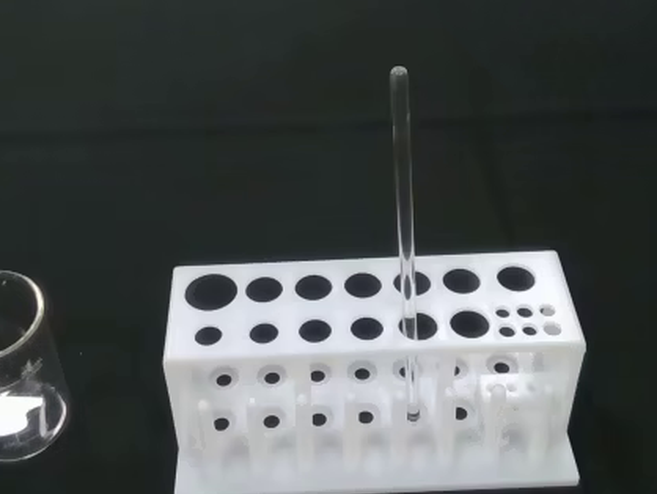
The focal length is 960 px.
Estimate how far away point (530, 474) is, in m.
0.550
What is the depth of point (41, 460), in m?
0.572
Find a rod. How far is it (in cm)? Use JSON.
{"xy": [404, 192], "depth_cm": 47.6}
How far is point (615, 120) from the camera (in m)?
0.808
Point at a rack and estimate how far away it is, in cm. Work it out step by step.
Location: (374, 389)
Edges: (168, 385), (579, 367)
Size in the image = √((579 - 168)² + (385 - 367)²) = 411 px
Actual size ≈ 22.6 cm
Depth = focal length × actual size / size in the image = 960 × 22.6 / 411 = 52.8 cm
